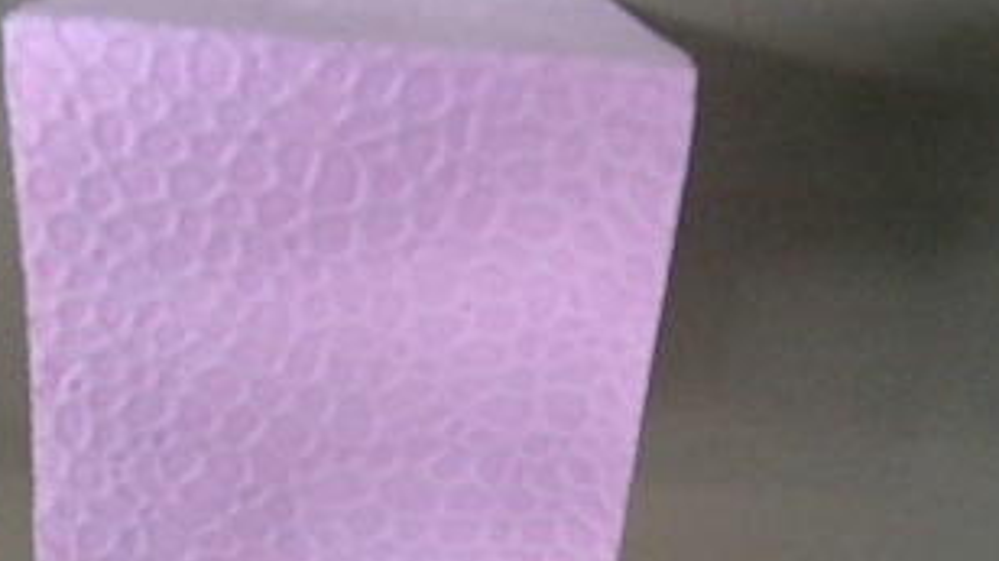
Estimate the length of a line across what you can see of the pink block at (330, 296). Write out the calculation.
Physical size ≈ 5.5 cm
Edge pixels: (28, 279), (656, 315)
Size in the image = sqrt((656 - 28)^2 + (315 - 279)^2) = 629 px
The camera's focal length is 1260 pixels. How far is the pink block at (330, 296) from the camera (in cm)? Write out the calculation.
Depth = focal length * physical size / size in the image = 1260 * 5.5 / 629 = 11.0 cm
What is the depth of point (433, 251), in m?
0.11
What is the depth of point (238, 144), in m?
0.10
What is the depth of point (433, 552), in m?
0.12
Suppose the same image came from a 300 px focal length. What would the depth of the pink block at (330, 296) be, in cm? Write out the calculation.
Depth = focal length * physical size / size in the image = 300 * 5.5 / 629 = 2.6 cm
